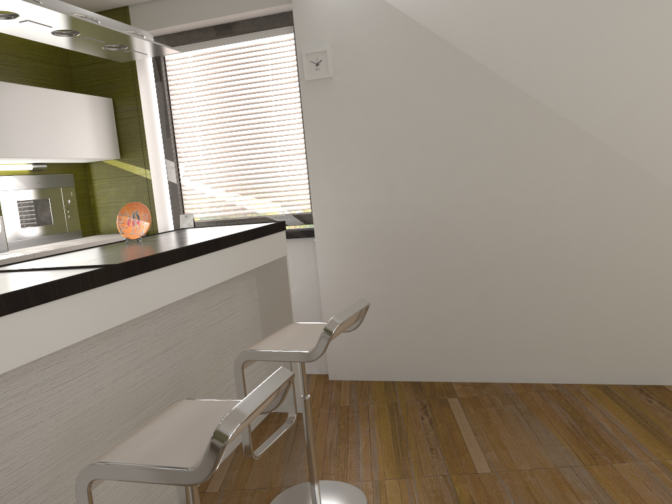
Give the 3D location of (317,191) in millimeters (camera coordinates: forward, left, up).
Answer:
(3757, 116, 392)

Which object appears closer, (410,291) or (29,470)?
(29,470)

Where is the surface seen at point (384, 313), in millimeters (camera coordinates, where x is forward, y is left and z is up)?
(3747, -315, -395)

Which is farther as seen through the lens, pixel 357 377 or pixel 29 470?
pixel 357 377

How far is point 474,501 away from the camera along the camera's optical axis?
2361 mm

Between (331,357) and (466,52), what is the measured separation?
6.85 ft

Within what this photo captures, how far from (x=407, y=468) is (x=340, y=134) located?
6.61ft

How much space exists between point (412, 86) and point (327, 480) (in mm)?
2249

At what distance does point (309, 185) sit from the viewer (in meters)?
4.05

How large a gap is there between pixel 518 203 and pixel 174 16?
2.61 meters

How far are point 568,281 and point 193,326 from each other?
214 centimetres

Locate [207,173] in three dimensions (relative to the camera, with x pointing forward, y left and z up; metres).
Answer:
(4.30, 0.95, 0.58)

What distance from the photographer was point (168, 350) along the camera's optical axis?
2516 mm

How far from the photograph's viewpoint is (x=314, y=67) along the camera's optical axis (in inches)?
143

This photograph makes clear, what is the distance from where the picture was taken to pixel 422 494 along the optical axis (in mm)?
2444

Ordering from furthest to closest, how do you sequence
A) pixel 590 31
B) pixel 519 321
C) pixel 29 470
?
pixel 519 321 → pixel 590 31 → pixel 29 470

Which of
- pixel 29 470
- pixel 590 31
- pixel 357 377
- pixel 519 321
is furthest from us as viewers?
pixel 357 377

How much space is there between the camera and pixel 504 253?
3475 millimetres

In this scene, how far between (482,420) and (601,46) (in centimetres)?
212

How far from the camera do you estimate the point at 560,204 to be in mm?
3346

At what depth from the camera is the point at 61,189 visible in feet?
13.5

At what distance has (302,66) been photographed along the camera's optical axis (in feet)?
12.0
